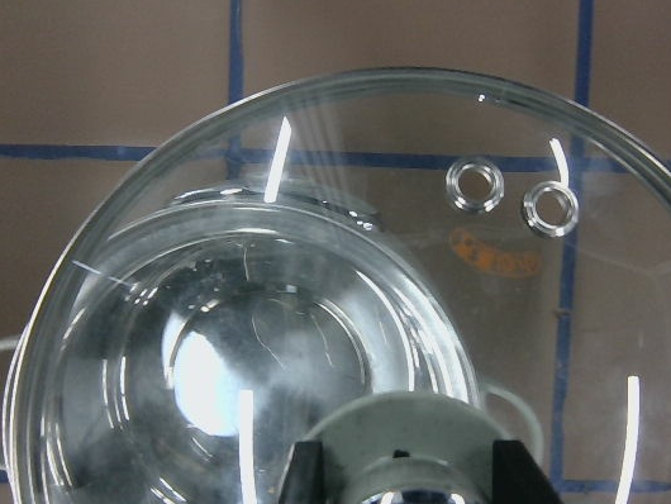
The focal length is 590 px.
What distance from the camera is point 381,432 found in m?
0.16

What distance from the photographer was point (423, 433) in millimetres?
156

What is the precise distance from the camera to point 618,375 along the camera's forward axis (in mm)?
420

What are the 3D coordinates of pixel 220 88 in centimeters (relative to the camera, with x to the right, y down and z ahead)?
(-7.9, -11.4, 41.2)

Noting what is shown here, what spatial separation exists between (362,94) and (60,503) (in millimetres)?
177

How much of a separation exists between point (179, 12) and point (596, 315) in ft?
1.20

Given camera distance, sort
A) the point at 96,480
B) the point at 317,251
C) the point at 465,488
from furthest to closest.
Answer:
1. the point at 317,251
2. the point at 96,480
3. the point at 465,488

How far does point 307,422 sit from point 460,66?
10.29 inches

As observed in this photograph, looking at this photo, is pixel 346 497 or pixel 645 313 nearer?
pixel 346 497

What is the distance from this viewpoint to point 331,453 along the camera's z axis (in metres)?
0.15

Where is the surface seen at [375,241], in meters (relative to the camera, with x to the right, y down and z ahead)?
(0.018, -0.005, 0.263)

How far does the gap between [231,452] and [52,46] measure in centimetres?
30.7

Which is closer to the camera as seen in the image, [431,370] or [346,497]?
[346,497]

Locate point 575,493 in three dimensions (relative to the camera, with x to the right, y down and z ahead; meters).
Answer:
(0.180, 0.182, 0.428)

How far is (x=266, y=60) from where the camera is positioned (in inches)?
16.11

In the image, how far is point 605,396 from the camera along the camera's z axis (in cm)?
42.3

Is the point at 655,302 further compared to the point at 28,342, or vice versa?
the point at 655,302

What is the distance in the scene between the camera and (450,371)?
0.911 feet

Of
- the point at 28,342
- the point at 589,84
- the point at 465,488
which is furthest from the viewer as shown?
the point at 589,84

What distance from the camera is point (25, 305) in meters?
0.43

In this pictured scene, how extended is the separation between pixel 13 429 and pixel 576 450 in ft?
1.24

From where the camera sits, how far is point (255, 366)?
11.45 inches

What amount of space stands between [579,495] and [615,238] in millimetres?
195
